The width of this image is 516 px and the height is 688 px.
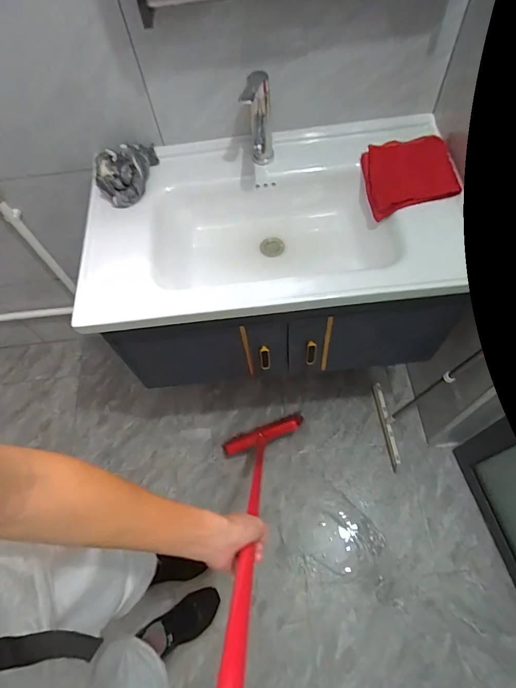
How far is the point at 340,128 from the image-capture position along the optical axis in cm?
95.1

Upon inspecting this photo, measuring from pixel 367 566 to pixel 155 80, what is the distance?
4.694 ft

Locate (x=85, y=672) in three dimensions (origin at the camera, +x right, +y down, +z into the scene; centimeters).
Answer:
(-21.3, 40.6, 50.2)

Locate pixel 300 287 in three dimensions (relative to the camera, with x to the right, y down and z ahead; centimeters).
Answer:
(8.0, -10.6, 77.1)

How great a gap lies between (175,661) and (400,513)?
0.775m

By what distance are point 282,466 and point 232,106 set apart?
3.566 ft

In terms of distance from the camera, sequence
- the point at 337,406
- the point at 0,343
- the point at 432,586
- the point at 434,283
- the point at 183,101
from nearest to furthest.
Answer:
the point at 434,283
the point at 183,101
the point at 432,586
the point at 337,406
the point at 0,343

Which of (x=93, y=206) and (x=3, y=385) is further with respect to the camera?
(x=3, y=385)

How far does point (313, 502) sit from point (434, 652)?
501 mm

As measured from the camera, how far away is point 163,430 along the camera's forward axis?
1500 mm

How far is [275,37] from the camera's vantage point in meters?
0.772

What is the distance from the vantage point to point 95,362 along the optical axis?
5.361ft

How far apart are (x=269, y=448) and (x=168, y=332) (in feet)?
2.422

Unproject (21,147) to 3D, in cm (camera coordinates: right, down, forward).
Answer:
(-60.3, -50.1, 103.5)

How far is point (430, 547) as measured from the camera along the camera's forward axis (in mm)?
1246

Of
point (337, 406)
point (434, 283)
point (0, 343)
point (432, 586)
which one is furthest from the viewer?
point (0, 343)

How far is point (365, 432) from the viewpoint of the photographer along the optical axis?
143.7cm

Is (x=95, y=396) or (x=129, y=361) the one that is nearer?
(x=129, y=361)

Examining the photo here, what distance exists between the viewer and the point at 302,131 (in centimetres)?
96.9

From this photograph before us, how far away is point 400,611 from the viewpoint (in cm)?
118.3

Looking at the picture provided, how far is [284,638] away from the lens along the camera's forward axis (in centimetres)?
117.3

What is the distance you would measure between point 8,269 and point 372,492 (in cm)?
137.9

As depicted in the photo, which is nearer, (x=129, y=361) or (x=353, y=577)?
(x=129, y=361)
